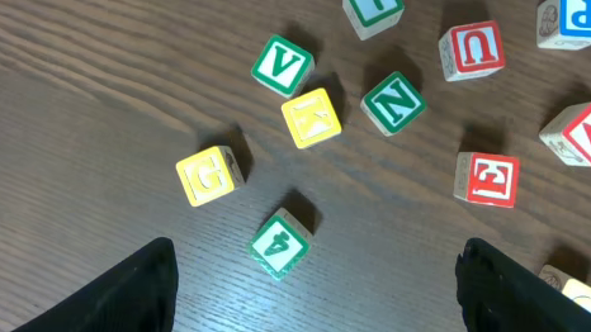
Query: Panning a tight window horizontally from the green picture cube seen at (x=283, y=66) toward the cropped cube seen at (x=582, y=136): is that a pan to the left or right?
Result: right
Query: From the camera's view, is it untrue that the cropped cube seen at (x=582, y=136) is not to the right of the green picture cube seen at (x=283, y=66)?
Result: yes
